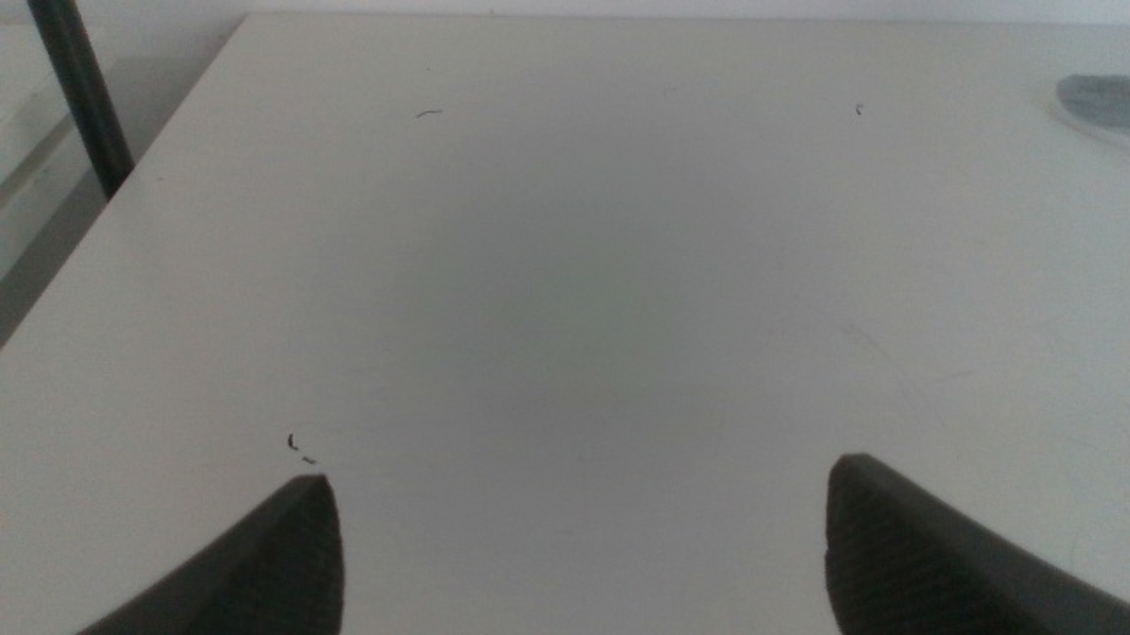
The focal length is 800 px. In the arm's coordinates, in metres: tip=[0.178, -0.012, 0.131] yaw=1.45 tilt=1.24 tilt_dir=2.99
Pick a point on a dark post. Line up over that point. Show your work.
Dark post: at (80, 96)
Where the gripper would land: below the image
Offset right in the image ≈ -0.223 m
Offset up in the image ≈ 0.288 m
Image right, in the arm's axes = (cos(yaw), sin(yaw)) = (cos(1.45), sin(1.45)) = (0.121, 0.993)
Image up, in the arm's axes = (-sin(yaw), cos(yaw)) = (-0.993, 0.121)
Move = offset right × image right + offset up × image up = -0.223 × (0.121, 0.993) + 0.288 × (-0.993, 0.121) = (-0.313, -0.187) m
Goal = tip + move = (0.178, -0.012) + (-0.313, -0.187) = (-0.135, -0.199) m
Length of the move = √((-0.313)² + (-0.187)²) = 0.365 m
Lined up to begin with (within 0.02 m)? 0.365 ≥ 0.02, so no
